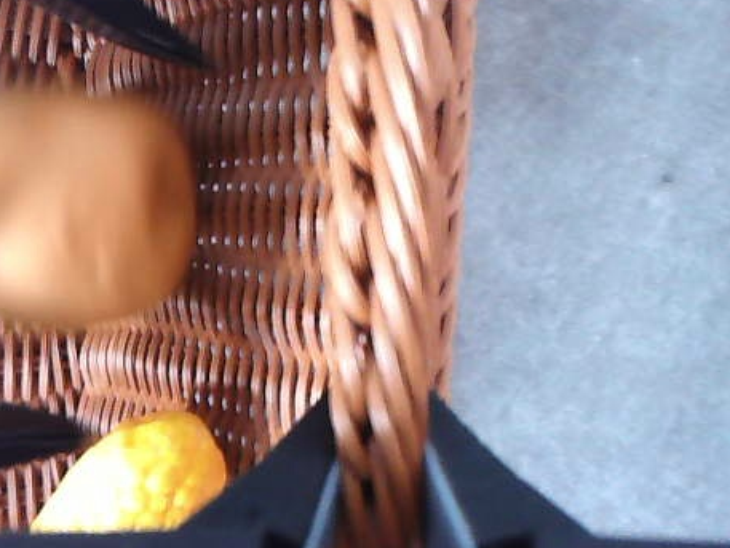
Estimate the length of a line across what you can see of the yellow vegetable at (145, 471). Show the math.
Physical size ~ 3.9 cm
Edge pixels: (66, 475), (226, 467)
Size in the image = sqrt((226 - 66)**2 + (475 - 467)**2) = 160 px
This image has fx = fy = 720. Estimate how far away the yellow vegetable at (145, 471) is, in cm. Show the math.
Distance = focal length * physical size / size in the image = 720 * 3.9 / 160 = 17.6 cm
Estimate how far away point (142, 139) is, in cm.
18.4
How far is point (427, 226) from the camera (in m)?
0.10
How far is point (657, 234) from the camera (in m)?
0.22
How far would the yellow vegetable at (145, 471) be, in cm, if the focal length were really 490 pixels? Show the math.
Distance = focal length * physical size / size in the image = 490 * 3.9 / 160 = 11.9 cm
